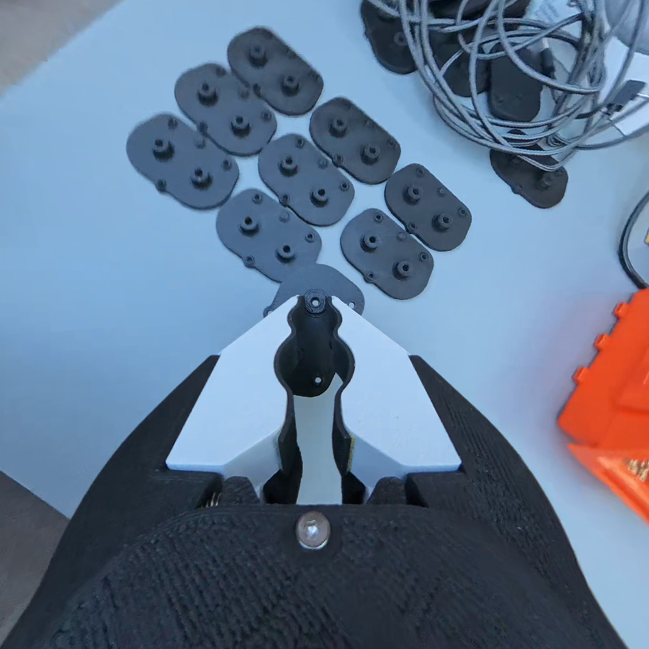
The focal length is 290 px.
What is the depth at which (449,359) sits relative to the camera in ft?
0.704

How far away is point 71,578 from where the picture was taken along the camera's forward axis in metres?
0.046

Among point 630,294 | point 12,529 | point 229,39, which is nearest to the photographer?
point 12,529

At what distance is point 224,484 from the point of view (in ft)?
0.199

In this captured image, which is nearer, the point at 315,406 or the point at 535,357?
the point at 315,406

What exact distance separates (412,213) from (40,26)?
144.0cm

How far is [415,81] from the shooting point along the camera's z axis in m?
0.238

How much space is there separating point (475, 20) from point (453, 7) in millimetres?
32

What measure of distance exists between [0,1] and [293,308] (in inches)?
62.43

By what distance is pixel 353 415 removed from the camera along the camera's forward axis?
0.076 metres

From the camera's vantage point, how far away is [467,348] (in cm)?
21.9

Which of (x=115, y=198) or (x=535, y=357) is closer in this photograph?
(x=115, y=198)

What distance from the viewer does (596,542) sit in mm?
219

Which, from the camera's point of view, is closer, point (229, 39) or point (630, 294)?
point (229, 39)

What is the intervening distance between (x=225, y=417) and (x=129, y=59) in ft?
0.843

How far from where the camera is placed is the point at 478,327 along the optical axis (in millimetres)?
223

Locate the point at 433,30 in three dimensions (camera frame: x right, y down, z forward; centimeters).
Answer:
(8.4, -22.7, 23.2)

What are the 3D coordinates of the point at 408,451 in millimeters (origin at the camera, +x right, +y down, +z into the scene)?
(19, 29, 67)

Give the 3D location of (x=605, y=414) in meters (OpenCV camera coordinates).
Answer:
(0.181, 0.058, 0.195)

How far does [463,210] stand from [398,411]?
0.673 feet

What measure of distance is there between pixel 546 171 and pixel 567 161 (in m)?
0.022

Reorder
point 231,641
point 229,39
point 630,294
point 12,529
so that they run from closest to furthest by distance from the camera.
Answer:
1. point 231,641
2. point 12,529
3. point 229,39
4. point 630,294

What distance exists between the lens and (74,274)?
0.171 meters
